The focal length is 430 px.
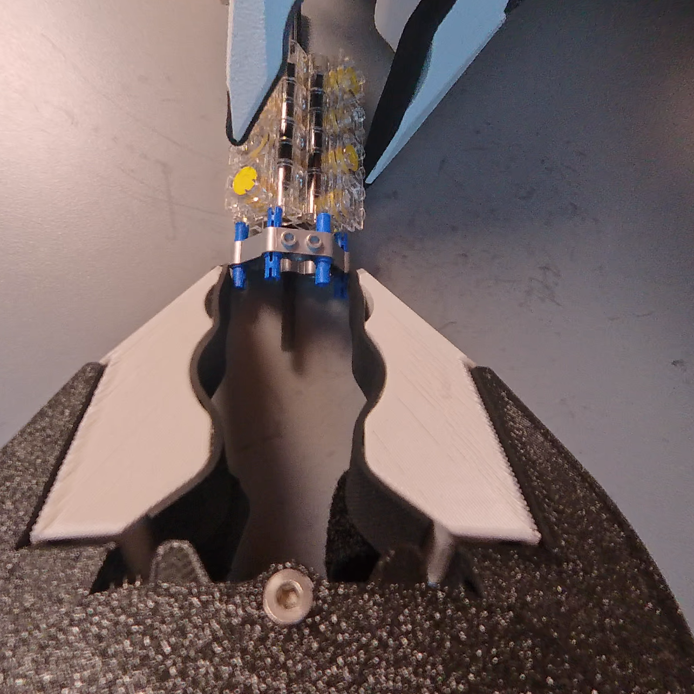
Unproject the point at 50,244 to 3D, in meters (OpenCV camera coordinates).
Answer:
(-0.100, -0.035, 0.134)

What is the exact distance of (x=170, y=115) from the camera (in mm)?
154

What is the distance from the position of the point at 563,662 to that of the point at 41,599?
0.203 ft

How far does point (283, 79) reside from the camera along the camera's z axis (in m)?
0.144

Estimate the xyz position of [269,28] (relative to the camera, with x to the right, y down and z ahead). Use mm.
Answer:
(-21, -88, 111)

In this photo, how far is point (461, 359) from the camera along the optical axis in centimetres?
10.1

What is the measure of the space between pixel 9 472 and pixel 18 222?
10.6 cm

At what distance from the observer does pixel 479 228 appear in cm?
18.5

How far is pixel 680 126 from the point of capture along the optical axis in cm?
22.9

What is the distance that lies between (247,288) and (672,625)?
130mm

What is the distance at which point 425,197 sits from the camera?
18.0cm

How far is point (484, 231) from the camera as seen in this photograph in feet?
0.608

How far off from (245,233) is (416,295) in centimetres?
7.0

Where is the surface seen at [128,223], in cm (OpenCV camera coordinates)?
(-7.7, -4.4, 14.2)

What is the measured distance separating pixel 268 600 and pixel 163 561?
0.050 ft

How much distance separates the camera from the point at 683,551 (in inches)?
7.24

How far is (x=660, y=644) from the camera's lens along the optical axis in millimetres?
59
